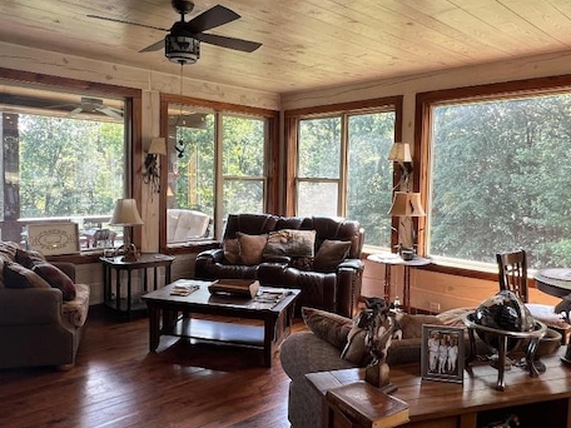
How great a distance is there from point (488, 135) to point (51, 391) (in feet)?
14.3

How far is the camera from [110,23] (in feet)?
11.3

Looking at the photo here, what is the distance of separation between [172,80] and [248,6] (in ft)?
8.25

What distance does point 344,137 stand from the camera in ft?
19.5

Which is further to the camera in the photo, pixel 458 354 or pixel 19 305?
pixel 19 305

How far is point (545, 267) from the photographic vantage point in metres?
4.43

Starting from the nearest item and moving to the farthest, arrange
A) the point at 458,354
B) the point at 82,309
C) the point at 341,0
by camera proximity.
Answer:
the point at 458,354 → the point at 341,0 → the point at 82,309

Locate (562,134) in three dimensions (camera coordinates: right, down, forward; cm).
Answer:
(247, -71, 427)

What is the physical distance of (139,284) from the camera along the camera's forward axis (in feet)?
17.2

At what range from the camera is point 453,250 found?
5053 millimetres

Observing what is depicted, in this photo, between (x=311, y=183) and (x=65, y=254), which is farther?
(x=311, y=183)

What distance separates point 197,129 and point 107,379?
133 inches

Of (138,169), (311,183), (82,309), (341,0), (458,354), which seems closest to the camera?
(458,354)

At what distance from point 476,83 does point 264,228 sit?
2.75 m

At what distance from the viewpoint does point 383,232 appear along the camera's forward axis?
5644mm

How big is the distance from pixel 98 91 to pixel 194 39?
2331 mm

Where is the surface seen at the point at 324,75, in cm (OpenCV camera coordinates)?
(44, -155, 527)

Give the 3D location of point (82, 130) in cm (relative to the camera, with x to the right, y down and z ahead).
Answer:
(-214, -88, 488)

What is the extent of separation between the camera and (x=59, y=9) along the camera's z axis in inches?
125

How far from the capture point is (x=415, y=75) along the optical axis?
5103 millimetres

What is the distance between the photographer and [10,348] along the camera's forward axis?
10.7 ft

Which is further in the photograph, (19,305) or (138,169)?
(138,169)

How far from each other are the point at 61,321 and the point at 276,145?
12.9ft
